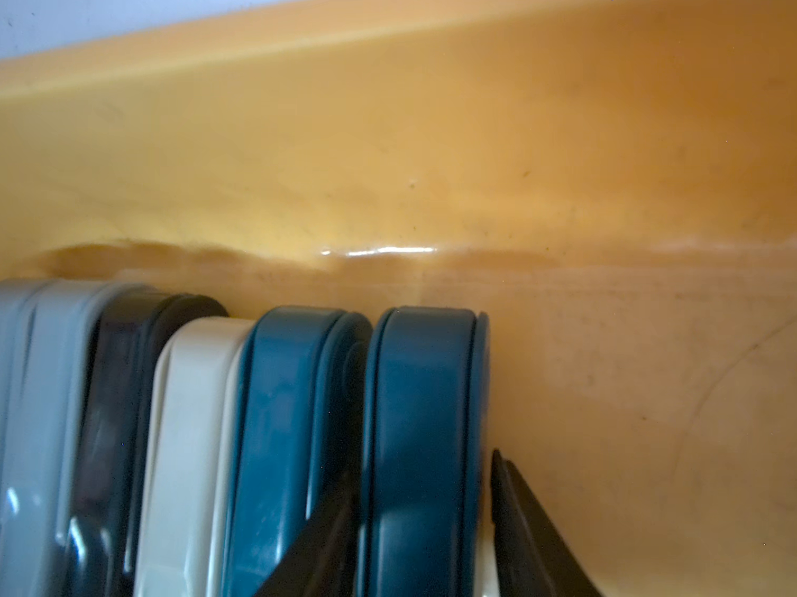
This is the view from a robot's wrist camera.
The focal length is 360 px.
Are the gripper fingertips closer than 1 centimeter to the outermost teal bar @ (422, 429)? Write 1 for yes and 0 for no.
0
